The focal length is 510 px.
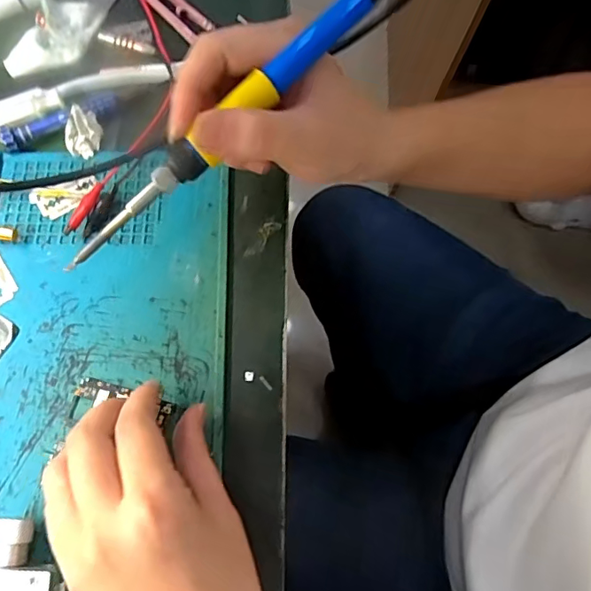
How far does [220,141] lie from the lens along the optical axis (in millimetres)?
224

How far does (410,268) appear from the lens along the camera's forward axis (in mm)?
578

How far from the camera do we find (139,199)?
9.51 inches

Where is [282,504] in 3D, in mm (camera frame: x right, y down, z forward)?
(-9, 115, 281)

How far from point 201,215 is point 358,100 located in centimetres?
11.7

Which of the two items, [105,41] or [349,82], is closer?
[349,82]

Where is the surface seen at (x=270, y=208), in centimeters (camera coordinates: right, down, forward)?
(-1.8, -5.6, 33.3)

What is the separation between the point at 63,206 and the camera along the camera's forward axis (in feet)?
1.059

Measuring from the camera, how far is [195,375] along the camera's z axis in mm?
295

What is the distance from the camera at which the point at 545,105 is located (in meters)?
0.348

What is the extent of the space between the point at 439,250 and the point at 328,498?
29.2cm

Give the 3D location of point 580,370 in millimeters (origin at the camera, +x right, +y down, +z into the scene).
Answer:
(233, 63, 464)

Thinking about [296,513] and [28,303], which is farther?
[296,513]

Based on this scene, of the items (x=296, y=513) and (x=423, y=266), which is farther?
(x=423, y=266)

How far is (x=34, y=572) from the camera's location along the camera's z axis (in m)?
0.227

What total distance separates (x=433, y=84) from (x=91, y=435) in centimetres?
98.2

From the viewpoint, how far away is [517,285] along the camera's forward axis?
0.578m

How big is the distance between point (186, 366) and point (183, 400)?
2.0cm

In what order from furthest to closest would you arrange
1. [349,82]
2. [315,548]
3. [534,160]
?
[315,548] > [534,160] > [349,82]

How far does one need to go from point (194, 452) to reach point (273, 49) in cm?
20.1

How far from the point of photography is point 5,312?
29.6 centimetres

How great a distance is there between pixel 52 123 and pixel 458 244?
1.449ft

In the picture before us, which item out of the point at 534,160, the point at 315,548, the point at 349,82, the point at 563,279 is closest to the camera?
the point at 349,82
